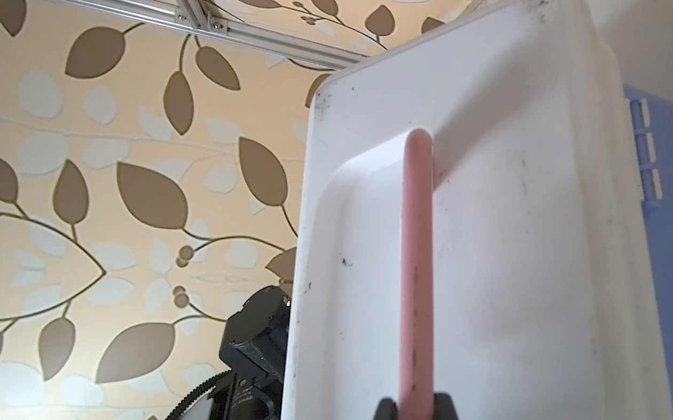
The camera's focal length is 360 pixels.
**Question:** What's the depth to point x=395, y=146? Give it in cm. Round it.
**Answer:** 14 centimeters

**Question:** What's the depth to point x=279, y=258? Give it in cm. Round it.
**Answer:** 84 centimeters

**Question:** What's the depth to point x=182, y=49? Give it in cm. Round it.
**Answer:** 81 centimeters

